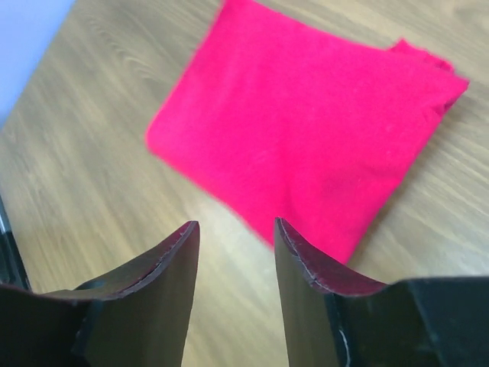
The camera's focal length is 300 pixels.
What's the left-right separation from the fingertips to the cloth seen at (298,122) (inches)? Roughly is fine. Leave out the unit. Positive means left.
-2
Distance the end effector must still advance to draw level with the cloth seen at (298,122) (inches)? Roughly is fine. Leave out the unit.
6
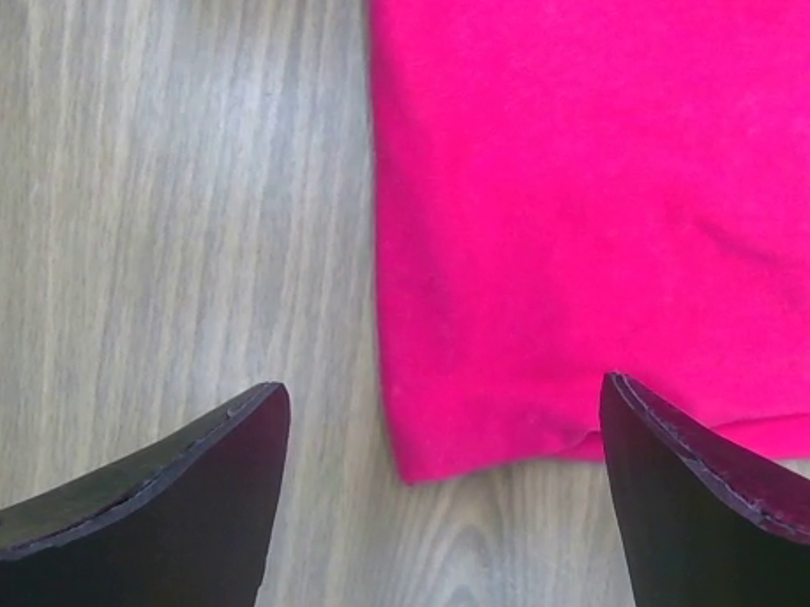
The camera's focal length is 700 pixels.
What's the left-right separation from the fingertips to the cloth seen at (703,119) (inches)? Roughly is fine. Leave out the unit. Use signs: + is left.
-3
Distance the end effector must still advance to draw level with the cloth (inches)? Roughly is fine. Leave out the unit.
4
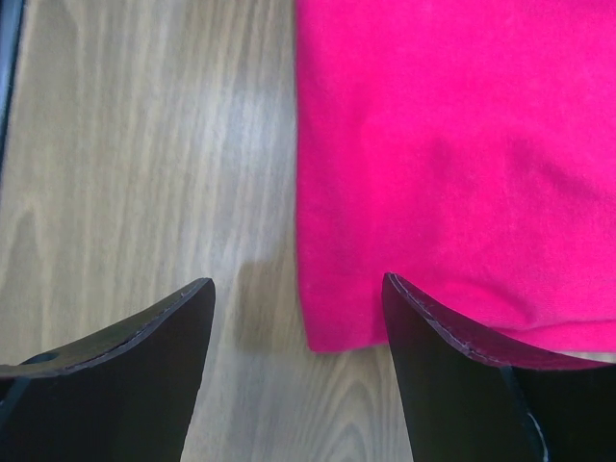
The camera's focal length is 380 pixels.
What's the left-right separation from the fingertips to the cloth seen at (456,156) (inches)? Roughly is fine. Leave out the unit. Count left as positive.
-3
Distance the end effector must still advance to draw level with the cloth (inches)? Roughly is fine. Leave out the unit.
2
